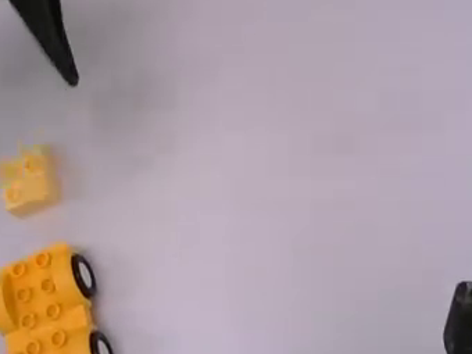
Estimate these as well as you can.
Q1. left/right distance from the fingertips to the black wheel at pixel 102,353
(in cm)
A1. About 4.5cm left, I think.

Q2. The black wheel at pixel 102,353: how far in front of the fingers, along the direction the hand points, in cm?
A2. It's 14.9cm.

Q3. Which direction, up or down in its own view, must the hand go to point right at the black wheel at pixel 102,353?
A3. Looks like down.

